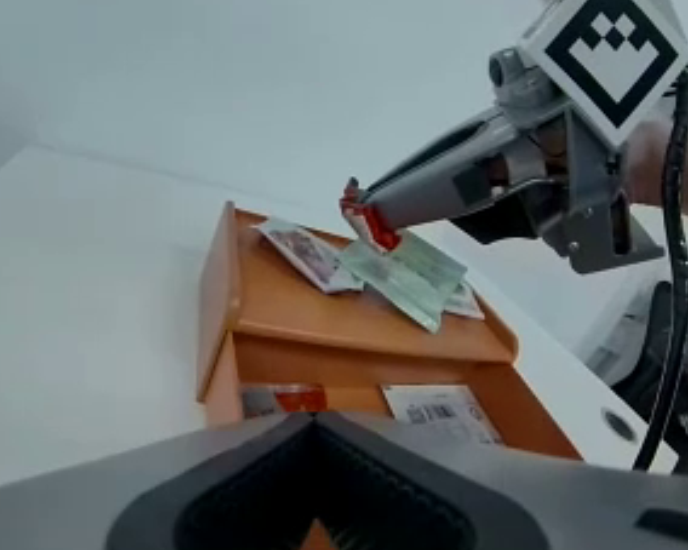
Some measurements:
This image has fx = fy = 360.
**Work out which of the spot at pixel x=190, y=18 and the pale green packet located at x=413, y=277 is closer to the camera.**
The pale green packet located at x=413, y=277.

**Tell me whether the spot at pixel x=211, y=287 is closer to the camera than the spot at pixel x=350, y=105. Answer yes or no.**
Yes.

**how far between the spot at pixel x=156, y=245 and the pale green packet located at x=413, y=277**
0.248 m.

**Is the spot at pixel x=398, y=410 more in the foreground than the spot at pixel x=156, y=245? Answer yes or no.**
Yes.

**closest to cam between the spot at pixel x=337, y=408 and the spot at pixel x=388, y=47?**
The spot at pixel x=337, y=408.

